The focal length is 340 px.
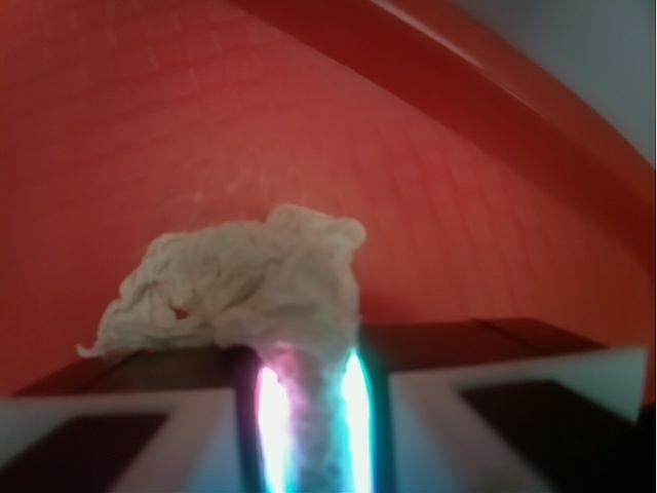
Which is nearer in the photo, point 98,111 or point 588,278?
point 98,111

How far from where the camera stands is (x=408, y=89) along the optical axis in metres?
0.095

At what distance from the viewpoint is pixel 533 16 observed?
0.329ft

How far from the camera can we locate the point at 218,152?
88 mm

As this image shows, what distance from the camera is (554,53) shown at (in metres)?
0.101

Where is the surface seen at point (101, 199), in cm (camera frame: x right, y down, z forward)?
(-5.4, -1.3, 8.4)

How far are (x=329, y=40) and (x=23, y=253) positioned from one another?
0.098m

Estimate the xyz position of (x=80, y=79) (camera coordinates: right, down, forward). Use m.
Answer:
(-0.059, -0.044, 0.081)

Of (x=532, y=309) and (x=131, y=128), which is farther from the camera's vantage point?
(x=532, y=309)

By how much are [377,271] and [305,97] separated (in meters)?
0.052

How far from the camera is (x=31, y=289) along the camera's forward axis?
8.2 cm

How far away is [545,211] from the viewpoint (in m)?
0.104

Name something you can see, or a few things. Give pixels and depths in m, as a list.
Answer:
- wad (246, 283): 0.075 m

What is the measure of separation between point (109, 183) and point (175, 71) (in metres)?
0.033

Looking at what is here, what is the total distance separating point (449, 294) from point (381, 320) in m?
0.022

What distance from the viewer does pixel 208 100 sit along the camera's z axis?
0.087 meters

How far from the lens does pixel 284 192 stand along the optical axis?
0.299 ft
